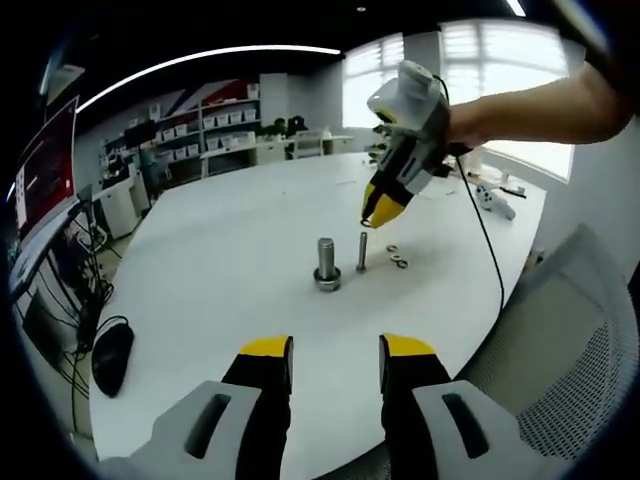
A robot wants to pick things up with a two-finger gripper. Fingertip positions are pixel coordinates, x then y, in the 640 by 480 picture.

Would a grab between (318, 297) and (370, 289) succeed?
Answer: No

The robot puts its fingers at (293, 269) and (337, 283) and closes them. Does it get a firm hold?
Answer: No

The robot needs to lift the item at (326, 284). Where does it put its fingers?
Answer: [[306, 257], [347, 269]]

